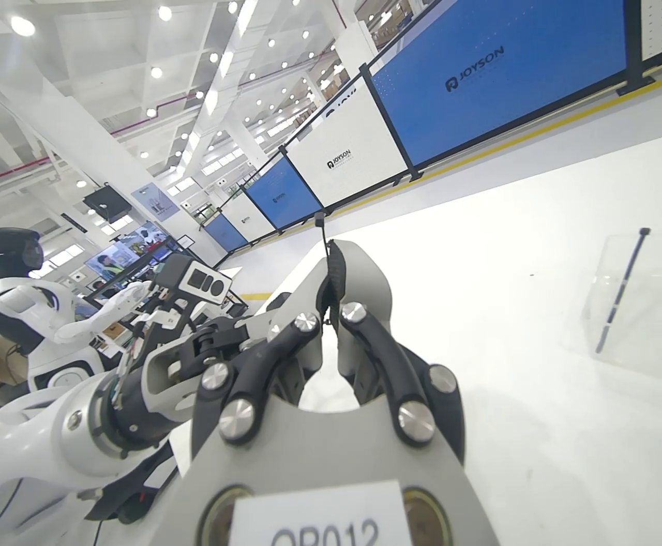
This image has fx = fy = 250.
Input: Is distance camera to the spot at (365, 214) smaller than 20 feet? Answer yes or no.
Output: Yes.
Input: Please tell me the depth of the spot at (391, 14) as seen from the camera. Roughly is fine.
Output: Approx. 19 feet.
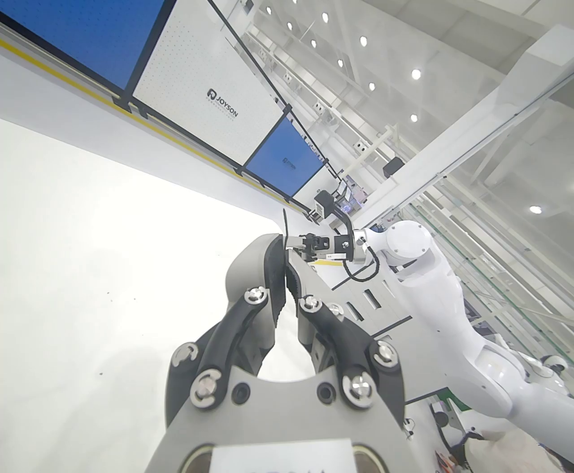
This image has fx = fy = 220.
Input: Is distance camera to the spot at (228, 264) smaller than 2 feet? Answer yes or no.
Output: Yes.
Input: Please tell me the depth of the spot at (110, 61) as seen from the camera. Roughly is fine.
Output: Approx. 5 feet.
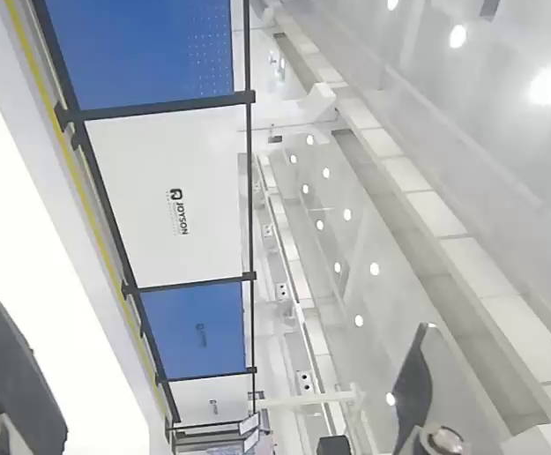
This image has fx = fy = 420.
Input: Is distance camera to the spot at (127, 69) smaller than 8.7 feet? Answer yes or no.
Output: Yes.
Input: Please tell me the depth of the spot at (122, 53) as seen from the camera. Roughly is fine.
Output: Approx. 7 feet.
